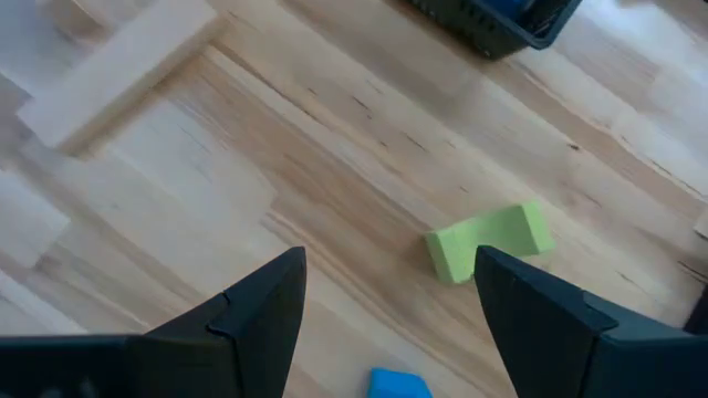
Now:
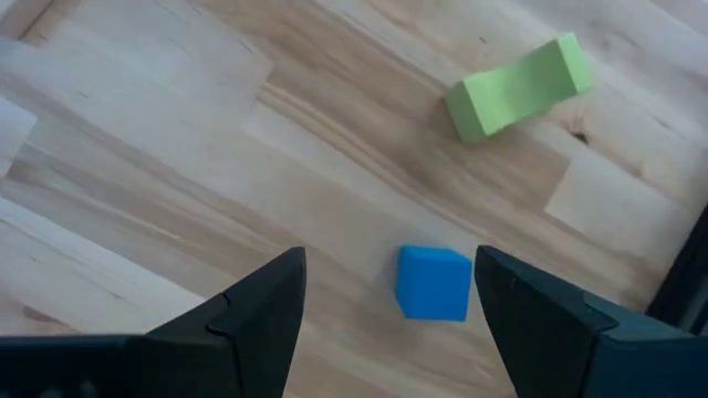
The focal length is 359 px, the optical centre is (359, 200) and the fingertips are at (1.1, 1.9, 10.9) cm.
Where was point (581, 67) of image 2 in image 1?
[543, 231]
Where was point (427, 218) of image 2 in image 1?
[399, 343]
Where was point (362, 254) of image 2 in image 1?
[338, 373]
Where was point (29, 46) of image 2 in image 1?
[78, 162]
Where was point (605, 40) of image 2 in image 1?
[572, 199]
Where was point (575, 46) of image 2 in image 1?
[539, 211]
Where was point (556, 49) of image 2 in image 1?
[521, 212]
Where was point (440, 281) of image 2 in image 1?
out of view
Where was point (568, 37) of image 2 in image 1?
[531, 204]
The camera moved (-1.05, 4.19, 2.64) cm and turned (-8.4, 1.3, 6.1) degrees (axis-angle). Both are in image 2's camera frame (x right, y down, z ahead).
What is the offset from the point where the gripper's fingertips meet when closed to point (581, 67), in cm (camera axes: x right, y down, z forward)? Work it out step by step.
Match in image 1: (543, 231)
Lens distortion: small
Corrected for the turn = (543, 231) rotated by (8.4, -1.3, -6.1) degrees = (533, 159)
Disparity in y = 159 - 67 = 92 px
Pixels from centre = 159 - 200 = -41 px
Depth = (focal length * move down - pixels from centre * move ahead) / disparity = (359 * 4.19 - (-41) * 2.64) / 92 = (1504.21 - (-108.24)) / 92 = 1612.45 / 92 = 17.5 cm
Right of the camera = (x - centre x) * depth / focal length = (581 - 359) * 17.5 / 359 = 10.8 cm
Down from the camera = (y - centre y) * depth / focal length = (67 - 200) * 17.5 / 359 = -6.5 cm
Offset = (right, down, depth) - fingertips = (10.8, -6.5, 17.5) - (1.1, 1.9, 10.9) = (9.7, -8.4, 6.6) cm
Between the fingers? no
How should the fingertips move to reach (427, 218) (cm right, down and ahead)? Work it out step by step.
Match in image 1: (399, 343)
Lens distortion: small
Corrected for the turn = (399, 343) rotated by (8.4, -1.3, -6.1) degrees = (401, 280)
Disparity in y = 280 - 218 = 62 px
Pixels from centre = 280 - 200 = 80 px
Depth = (focal length * move down - pixels from centre * move ahead) / disparity = (359 * 4.19 - 80 * 2.64) / 62 = (1504.21 - 211.2) / 62 = 1293.01 / 62 = 20.9 cm
Right of the camera = (x - centre x) * depth / focal length = (427 - 359) * 20.9 / 359 = 4.0 cm
Down from the camera = (y - centre y) * depth / focal length = (218 - 200) * 20.9 / 359 = 1.0 cm
Offset = (right, down, depth) - fingertips = (4.0, 1.0, 20.9) - (1.1, 1.9, 10.9) = (2.9, -0.9, 10.0) cm
Between the fingers? no
